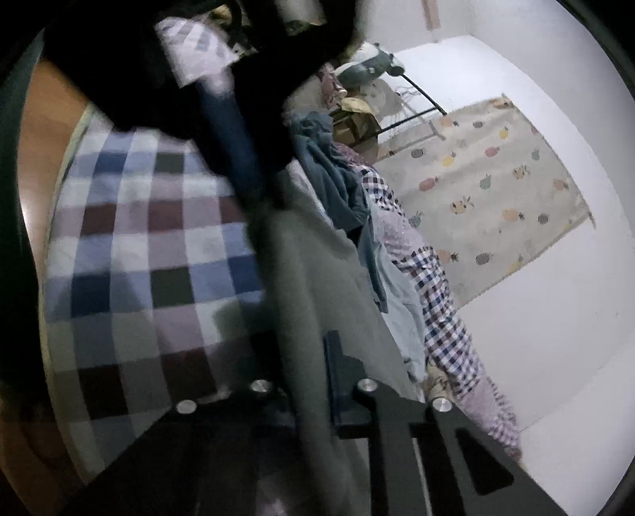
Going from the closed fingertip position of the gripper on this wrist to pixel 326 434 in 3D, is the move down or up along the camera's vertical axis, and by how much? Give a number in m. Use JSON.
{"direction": "down", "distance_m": 0.024}

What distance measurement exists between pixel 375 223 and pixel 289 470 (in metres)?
0.658

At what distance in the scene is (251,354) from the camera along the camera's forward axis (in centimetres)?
11.4

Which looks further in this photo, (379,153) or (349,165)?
(379,153)

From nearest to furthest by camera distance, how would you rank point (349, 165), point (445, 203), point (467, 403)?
1. point (349, 165)
2. point (467, 403)
3. point (445, 203)

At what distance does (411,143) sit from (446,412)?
1.790 meters

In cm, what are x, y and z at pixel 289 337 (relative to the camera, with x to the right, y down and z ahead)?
(-1.0, 2.6, 9.9)

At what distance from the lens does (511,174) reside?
113.1cm

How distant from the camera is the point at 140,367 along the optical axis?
8.2cm

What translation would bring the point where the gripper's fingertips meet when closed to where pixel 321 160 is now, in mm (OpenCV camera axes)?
(11, -219, 228)

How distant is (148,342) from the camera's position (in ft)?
0.295

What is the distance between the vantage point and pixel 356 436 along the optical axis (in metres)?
0.071

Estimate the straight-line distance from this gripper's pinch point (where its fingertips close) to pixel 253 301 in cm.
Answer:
4.1

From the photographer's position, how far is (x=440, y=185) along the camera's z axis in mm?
1336

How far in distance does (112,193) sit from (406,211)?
153.0 centimetres

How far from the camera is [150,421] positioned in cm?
7.3

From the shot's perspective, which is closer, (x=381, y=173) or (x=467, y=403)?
(x=467, y=403)

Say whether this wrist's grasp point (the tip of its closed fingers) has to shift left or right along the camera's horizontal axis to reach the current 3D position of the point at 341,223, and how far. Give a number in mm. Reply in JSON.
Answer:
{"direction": "right", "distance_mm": 45}

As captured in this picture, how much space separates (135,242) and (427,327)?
96.2 cm

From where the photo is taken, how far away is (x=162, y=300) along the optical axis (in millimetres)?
104

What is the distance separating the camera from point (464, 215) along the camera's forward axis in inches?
49.90

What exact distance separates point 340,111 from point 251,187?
4.967ft

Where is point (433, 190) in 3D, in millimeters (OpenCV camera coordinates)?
(770, -546, 1353)

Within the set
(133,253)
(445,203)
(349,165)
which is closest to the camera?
(133,253)

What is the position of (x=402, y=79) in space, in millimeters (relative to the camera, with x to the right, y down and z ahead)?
(669, -1475, 1300)

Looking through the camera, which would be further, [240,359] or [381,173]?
[381,173]
